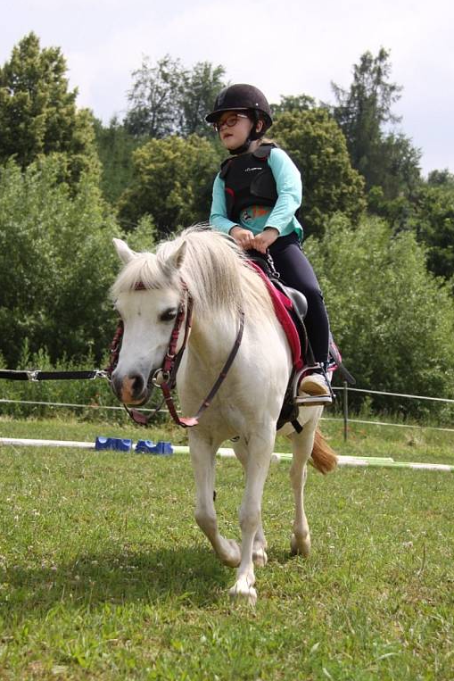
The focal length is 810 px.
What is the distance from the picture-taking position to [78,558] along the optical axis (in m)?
5.41

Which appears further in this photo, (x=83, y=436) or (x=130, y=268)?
(x=83, y=436)

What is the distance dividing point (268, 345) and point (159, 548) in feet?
6.18

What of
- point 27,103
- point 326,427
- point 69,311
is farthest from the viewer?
point 27,103

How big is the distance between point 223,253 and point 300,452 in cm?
241

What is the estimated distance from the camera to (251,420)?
16.5 feet

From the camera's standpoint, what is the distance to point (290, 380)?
5.74 m

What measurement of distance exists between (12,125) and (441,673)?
41.2 metres

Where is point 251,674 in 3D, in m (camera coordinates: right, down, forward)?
(0.11, 1.48, 3.58)

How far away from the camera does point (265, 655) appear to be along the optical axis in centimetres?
380

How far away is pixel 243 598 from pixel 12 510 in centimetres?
300

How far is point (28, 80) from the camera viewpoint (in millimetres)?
42763

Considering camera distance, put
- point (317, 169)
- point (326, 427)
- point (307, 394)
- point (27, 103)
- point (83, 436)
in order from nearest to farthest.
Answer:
point (307, 394), point (83, 436), point (326, 427), point (27, 103), point (317, 169)

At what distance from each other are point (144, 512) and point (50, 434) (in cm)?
849

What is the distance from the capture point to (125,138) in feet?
229

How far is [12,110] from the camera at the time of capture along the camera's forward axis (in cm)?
4139

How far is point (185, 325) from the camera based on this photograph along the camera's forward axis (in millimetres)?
4506

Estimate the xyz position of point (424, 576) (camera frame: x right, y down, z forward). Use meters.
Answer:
(1.37, 1.64, 5.62)

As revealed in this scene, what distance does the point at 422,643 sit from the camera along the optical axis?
414 centimetres

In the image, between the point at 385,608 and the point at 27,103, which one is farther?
the point at 27,103

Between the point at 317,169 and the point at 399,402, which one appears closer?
the point at 399,402

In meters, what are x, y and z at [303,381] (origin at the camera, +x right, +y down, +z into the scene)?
(0.55, 0.30, 5.80)

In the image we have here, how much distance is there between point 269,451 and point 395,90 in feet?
220
